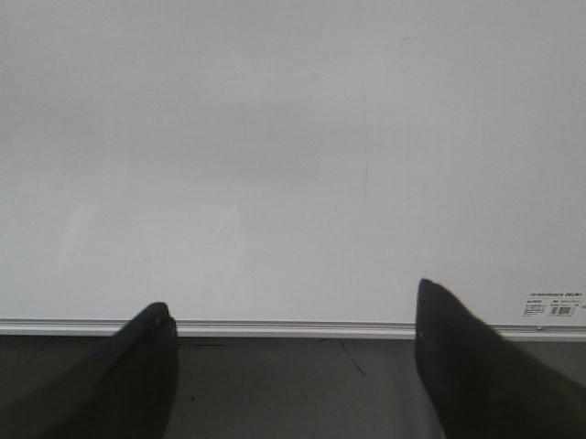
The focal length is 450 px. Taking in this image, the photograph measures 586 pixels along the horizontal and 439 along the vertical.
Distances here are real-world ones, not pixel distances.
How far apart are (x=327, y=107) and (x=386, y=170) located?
67mm

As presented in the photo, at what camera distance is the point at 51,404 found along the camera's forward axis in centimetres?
7.0

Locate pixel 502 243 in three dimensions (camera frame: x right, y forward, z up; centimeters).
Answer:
(17.3, 37.1, -2.8)

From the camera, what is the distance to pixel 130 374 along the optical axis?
0.284 feet

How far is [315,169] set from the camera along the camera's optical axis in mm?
338

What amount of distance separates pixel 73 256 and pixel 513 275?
0.37 metres

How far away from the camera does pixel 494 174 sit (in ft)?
1.12

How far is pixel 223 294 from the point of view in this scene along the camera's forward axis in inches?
15.59

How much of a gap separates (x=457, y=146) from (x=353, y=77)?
9.4 cm

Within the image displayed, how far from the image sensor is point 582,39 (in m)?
0.30

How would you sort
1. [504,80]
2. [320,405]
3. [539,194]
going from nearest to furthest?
[504,80] < [539,194] < [320,405]

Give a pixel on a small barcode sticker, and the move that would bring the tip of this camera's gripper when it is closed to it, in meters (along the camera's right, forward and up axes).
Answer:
(554, 305), offset (0.232, 0.288, -0.054)

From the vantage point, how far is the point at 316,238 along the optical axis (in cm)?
36.7

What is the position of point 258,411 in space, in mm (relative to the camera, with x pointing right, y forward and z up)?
(-72, 1027, -458)

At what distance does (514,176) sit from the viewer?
0.34m

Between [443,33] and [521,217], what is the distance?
0.16 m

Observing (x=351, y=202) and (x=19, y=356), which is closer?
(x=351, y=202)
